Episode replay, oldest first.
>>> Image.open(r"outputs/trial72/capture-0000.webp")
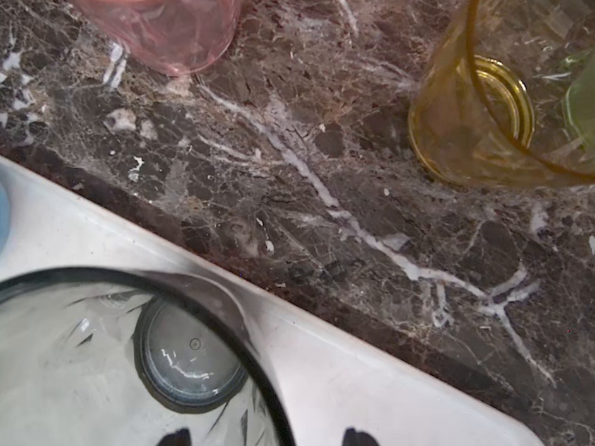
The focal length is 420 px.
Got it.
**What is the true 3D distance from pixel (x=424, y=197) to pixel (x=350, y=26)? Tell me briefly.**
Estimated: 95 mm.

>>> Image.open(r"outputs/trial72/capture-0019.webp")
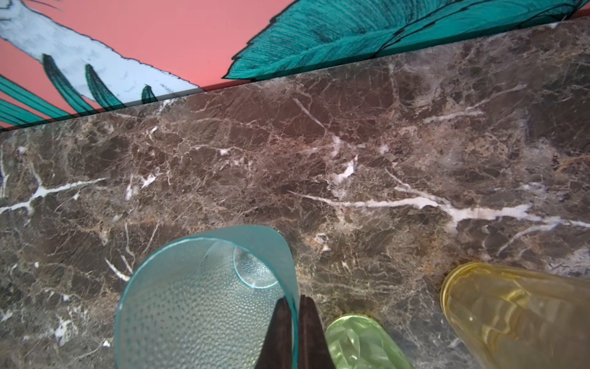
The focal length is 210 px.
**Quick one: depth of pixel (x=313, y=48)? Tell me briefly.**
205 mm, roughly.

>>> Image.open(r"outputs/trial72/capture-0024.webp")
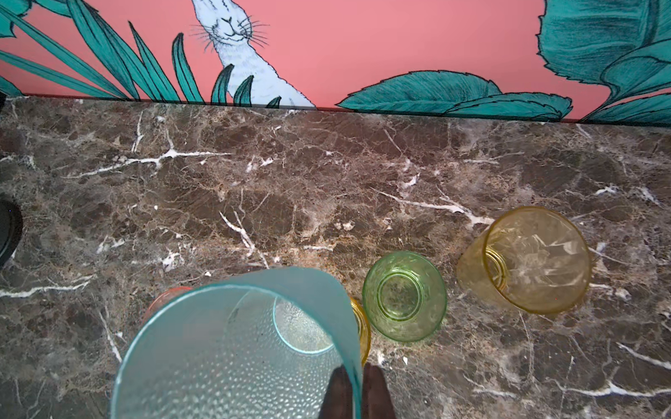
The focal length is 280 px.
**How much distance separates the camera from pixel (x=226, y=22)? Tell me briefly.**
I'd estimate 359 mm.

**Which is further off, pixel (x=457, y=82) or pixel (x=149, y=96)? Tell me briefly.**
The more distant is pixel (x=149, y=96).

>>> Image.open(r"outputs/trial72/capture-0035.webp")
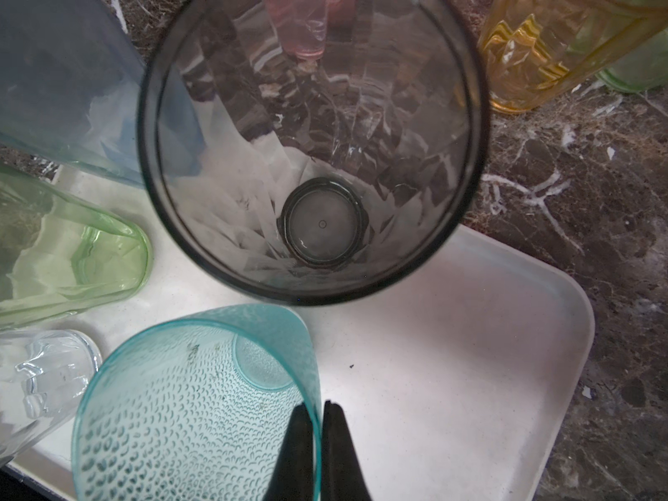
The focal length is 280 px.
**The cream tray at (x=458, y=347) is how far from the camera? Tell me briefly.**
Estimated at 199 mm.

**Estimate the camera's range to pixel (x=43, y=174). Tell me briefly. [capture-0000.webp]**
Pixel (x=43, y=174) sits about 215 mm away.

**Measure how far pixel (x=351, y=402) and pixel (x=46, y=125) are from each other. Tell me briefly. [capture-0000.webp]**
Best guess: 208 mm.

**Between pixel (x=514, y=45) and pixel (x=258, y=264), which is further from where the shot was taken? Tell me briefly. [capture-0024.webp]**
Pixel (x=258, y=264), it's more distant.

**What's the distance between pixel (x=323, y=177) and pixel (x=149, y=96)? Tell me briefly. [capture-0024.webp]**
About 350 mm.

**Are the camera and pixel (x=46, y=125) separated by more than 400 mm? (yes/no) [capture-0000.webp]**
No.

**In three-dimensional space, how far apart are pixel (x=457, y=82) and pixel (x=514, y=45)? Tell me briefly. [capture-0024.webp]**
roughly 75 mm

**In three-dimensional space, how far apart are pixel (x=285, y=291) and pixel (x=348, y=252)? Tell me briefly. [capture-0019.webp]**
Roughly 120 mm in a straight line.

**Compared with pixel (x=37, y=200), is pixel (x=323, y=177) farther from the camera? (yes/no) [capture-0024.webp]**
No.

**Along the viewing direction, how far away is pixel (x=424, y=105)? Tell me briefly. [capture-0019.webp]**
That's 188 mm.

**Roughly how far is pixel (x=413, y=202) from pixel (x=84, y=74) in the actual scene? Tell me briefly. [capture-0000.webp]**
roughly 187 mm

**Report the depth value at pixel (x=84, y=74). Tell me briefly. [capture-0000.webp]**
Estimated at 219 mm.

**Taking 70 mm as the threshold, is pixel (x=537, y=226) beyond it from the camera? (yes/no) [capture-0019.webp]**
Yes.

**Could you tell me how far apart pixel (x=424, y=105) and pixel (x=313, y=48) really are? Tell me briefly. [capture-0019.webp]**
They're about 117 mm apart.

